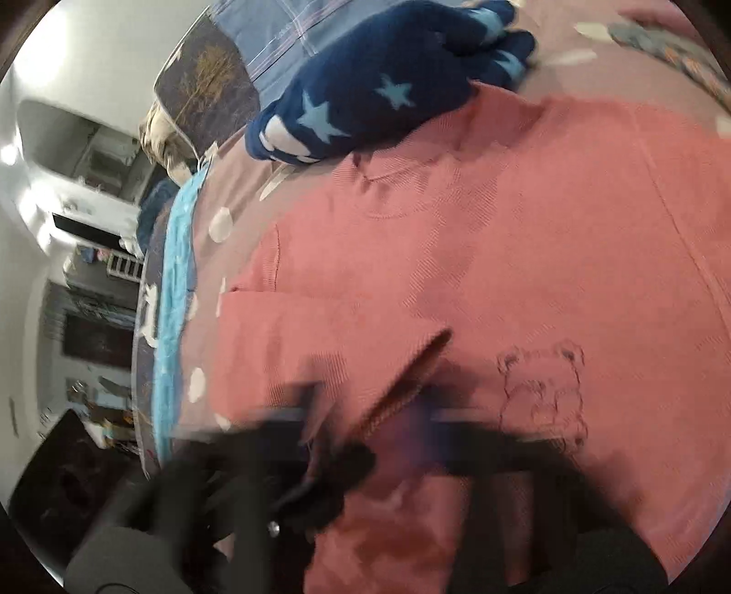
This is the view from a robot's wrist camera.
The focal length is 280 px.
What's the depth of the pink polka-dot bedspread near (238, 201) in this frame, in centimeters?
Somewhere near 47.9 centimeters.
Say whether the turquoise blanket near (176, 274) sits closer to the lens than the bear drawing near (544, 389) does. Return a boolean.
false
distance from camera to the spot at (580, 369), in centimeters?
About 9.3 centimeters.
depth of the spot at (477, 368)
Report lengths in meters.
That's 0.126 meters.
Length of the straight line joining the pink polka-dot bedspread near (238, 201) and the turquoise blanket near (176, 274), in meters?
About 0.262 meters apart.
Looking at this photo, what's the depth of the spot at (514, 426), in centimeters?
It's roughly 10.6 centimeters from the lens.
